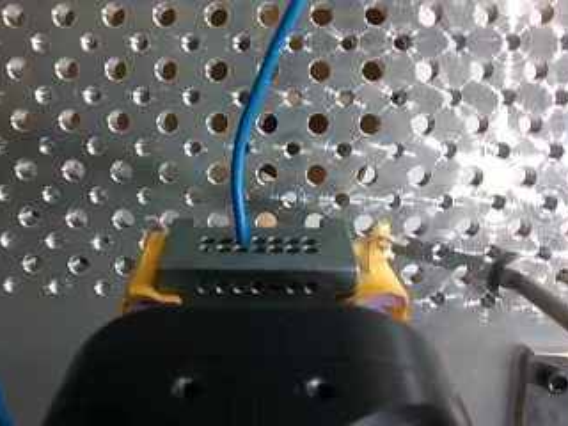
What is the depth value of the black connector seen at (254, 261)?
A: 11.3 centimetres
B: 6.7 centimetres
A
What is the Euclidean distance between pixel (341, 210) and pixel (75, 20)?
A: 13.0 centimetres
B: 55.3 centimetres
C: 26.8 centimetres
A
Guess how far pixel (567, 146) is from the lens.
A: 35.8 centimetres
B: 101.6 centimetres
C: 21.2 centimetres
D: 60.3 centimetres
C
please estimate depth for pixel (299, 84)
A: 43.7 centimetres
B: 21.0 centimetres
B
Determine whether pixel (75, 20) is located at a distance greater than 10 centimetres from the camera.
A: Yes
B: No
A
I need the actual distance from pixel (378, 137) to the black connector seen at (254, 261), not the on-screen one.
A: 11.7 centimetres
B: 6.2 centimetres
A
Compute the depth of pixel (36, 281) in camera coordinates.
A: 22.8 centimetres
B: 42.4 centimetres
A
